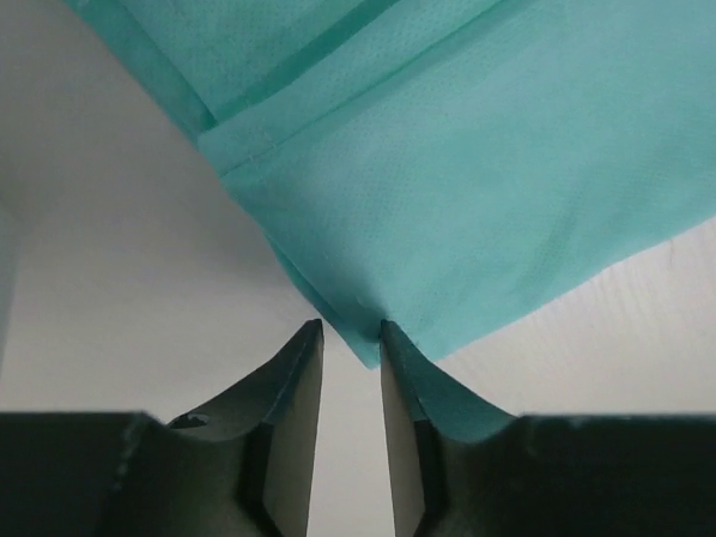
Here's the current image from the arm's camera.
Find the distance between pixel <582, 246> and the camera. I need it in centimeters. 16.7 centimeters.
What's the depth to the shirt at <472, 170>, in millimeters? 142 millimeters.
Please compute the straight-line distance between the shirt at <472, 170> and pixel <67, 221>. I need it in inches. 4.8 inches.
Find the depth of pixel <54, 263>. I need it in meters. 0.145 meters.
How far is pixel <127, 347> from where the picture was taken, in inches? 6.7 inches.
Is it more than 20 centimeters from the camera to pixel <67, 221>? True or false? False.
